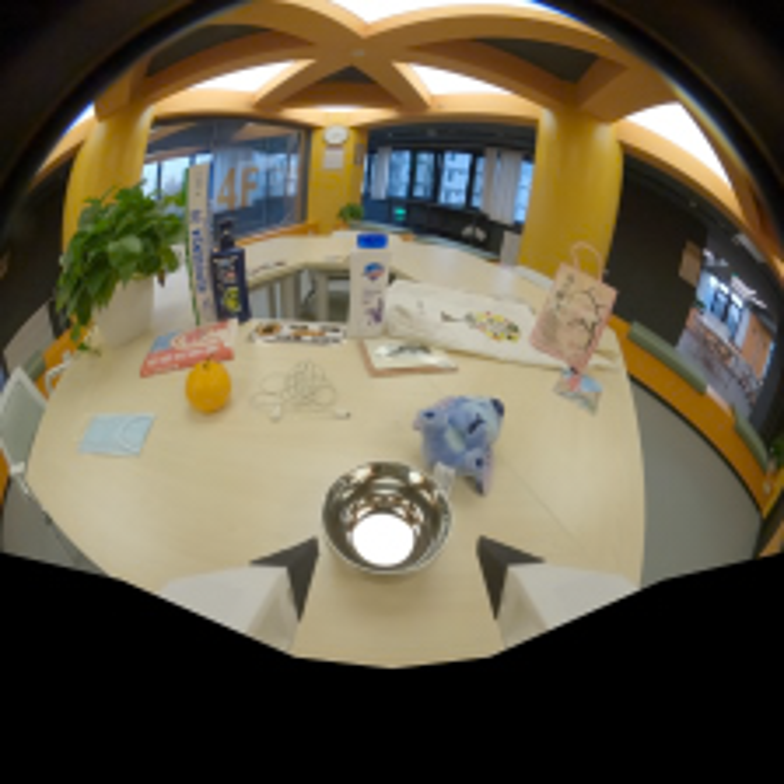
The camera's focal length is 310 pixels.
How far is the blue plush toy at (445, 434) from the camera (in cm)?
35.4
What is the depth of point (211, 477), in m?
0.307
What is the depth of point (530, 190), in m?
2.097
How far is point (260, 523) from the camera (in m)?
0.275
